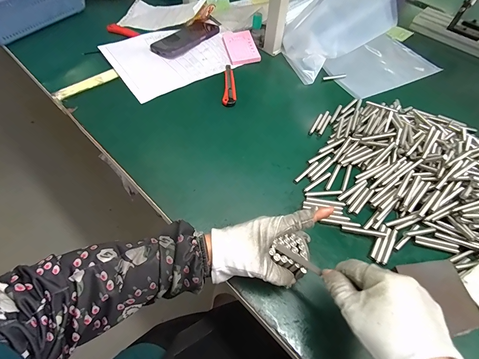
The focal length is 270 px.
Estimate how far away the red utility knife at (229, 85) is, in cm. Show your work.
Opposite edges: (230, 65), (226, 106)
Physical span across the line of sight ≈ 8.5 cm
Apparent span = √((230 - 226)² + (106 - 65)²) = 41 px
Depth = focal length · physical span / apparent span = 270 · 8.5 / 41 = 56.0 cm
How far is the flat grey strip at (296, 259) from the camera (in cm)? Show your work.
Opposite edges: (276, 245), (321, 274)
Physical span across the line of sight ≈ 5.8 cm
Apparent span = √((321 - 276)² + (274 - 245)²) = 54 px
Depth = focal length · physical span / apparent span = 270 · 5.8 / 54 = 29.0 cm
